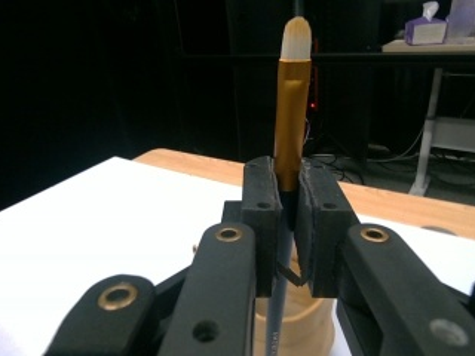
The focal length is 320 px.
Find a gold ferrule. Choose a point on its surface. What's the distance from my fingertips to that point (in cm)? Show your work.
Where the fingertips would meet: at (282, 196), depth ≈ 11.2 cm
Gold ferrule: at (294, 70), depth ≈ 9.1 cm
Forward = object depth − fingertip depth = 9.1 − 11.2 = -2.1 cm
Right of the fingertips ≈ 0.2 cm
Down from the fingertips ≈ -3.7 cm
Total distance = √(forward² + right² + down²) = √((-2.1)² + 0.2² + (-3.7)²) = 4.3 cm
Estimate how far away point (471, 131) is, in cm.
140.2
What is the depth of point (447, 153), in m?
1.829
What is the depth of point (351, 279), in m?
0.074
